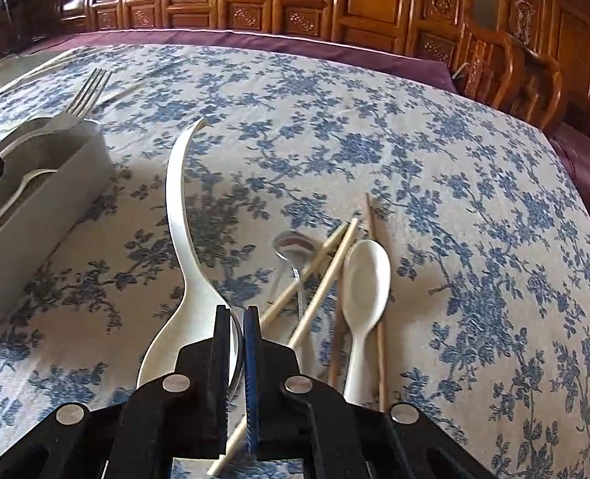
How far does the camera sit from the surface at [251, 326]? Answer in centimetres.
10.8 cm from the camera.
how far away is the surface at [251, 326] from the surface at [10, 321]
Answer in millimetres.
About 199 mm apart.
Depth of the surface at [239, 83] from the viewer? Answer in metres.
About 0.450 m from the camera.
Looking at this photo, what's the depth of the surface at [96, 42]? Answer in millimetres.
About 1023 mm from the camera.
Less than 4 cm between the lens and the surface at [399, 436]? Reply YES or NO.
NO
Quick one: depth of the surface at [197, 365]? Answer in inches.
3.4 in or so.
